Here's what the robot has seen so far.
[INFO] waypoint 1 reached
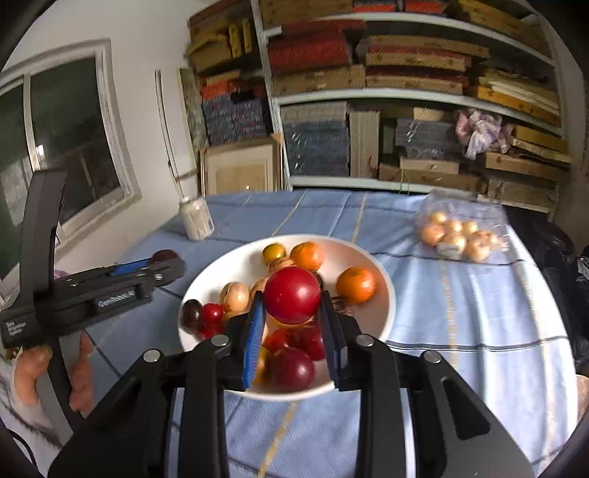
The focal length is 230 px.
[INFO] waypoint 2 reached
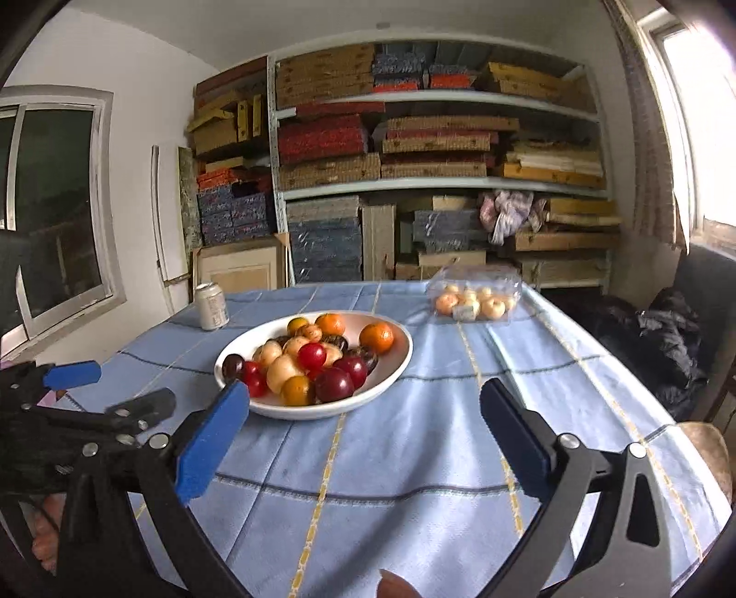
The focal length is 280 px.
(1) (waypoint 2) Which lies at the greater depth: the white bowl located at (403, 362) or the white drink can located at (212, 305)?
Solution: The white drink can.
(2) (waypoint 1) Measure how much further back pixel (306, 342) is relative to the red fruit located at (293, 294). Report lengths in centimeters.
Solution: 7.5 cm.
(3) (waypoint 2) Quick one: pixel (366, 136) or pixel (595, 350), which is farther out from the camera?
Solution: Pixel (366, 136).
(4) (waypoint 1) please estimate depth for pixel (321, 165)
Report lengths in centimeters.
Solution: 129.6 cm.
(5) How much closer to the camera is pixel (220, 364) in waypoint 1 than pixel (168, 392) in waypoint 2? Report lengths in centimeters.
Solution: 6.3 cm.
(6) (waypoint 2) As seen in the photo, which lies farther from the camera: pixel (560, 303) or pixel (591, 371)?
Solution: Pixel (560, 303).
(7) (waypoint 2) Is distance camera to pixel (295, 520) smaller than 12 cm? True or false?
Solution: False.
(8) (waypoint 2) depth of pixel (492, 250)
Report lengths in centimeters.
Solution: 133.6 cm.
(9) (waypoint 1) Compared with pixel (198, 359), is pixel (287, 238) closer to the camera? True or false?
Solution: False.
